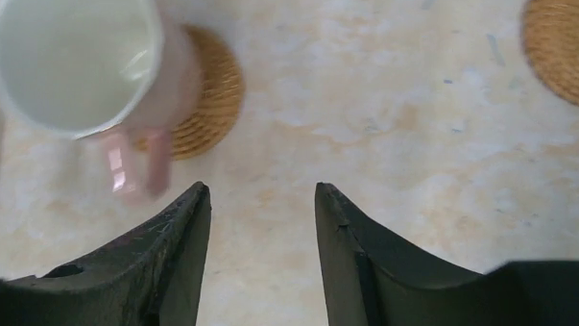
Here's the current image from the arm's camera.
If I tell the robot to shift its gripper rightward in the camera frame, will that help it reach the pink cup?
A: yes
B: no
B: no
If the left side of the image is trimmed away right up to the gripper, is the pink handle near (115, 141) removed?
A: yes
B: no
A: yes
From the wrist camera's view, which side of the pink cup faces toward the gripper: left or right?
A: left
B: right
B: right
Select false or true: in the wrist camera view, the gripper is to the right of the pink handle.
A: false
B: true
B: true
